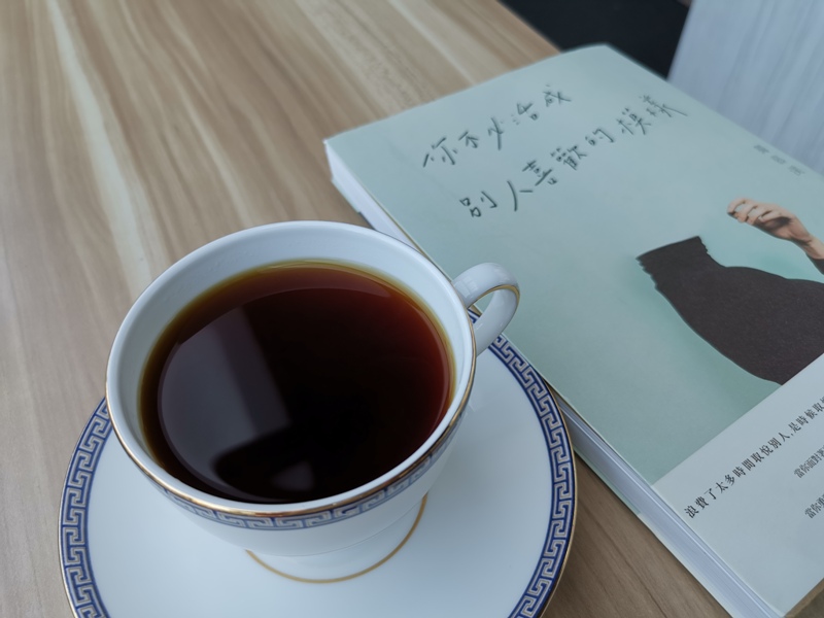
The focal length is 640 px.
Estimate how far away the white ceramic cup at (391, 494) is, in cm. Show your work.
Opposite edges: (366, 227), (220, 537)
Actual size ~ 8.3 cm
Size in pixels = sqrt((366 - 220)**2 + (537 - 227)**2) = 343 px
Distance from the camera = focal length * actual size / size in pixels = 640 * 8.3 / 343 = 15.5 cm
